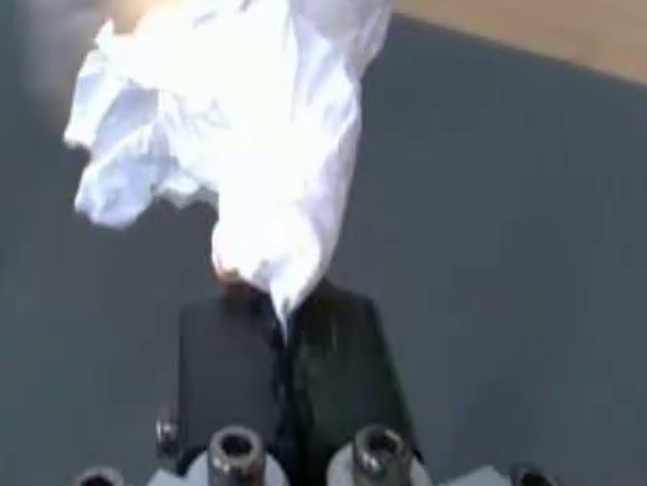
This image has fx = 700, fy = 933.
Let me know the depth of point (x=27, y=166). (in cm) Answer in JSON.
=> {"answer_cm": 26.4}
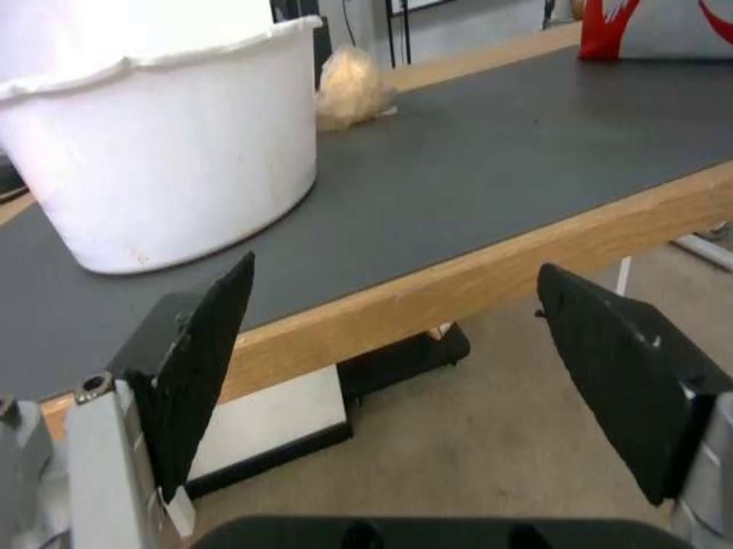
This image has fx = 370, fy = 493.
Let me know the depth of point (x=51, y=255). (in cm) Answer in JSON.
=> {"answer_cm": 29.1}
